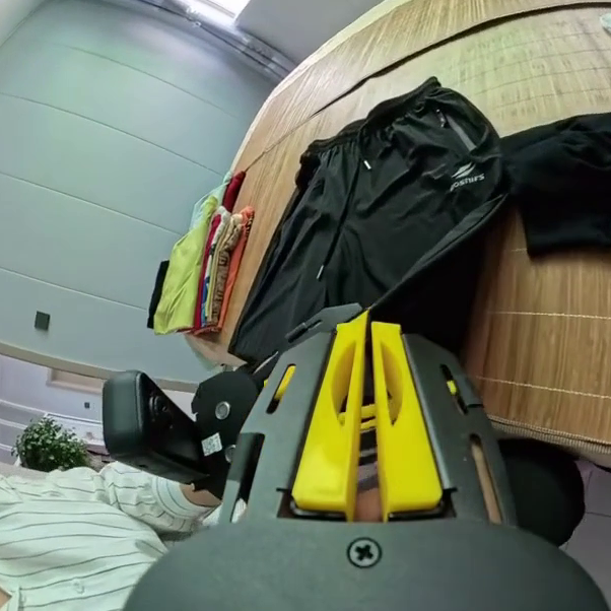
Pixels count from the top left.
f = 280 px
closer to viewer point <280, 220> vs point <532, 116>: point <532, 116>
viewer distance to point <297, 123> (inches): 36.8
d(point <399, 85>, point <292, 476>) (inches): 29.0
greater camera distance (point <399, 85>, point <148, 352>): point <148, 352>
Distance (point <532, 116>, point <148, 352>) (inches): 90.4
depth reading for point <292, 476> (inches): 2.4
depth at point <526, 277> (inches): 8.6
